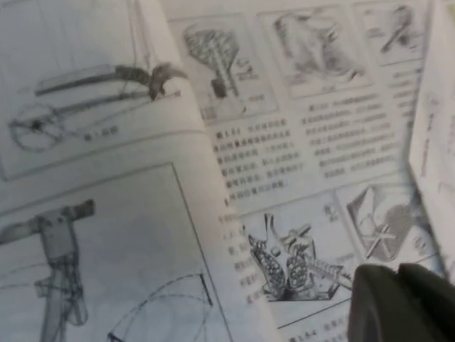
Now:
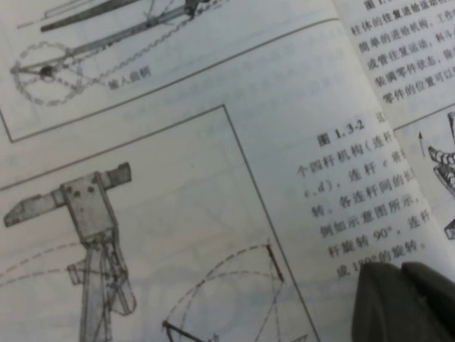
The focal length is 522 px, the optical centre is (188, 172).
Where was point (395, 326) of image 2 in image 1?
on the gripper
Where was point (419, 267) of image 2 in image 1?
on the gripper
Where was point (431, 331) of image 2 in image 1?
on the gripper
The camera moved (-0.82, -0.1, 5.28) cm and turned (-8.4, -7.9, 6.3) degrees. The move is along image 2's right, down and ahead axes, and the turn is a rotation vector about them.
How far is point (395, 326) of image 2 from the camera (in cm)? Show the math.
In image 1: it moves with the camera, so can't triangulate
Estimated depth ≈ 8.5 cm
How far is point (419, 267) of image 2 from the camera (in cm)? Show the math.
In image 1: it moves with the camera, so can't triangulate
Estimated depth ≈ 11.1 cm
